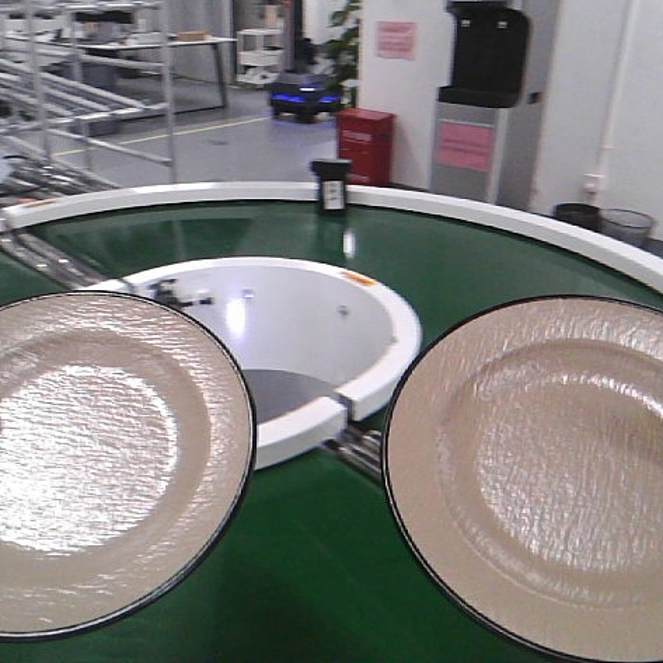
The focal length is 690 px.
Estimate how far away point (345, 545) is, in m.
0.71
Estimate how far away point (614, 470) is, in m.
0.40
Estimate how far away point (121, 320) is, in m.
0.47
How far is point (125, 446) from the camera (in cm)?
43.6
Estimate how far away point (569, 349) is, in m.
0.45
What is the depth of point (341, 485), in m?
0.79
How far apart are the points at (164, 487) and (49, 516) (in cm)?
6.7
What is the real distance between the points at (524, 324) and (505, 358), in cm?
2.7
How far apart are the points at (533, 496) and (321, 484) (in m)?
0.43
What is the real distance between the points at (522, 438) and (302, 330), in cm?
93.8
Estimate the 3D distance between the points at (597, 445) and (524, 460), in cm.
4.4
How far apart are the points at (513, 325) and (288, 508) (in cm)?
40.4
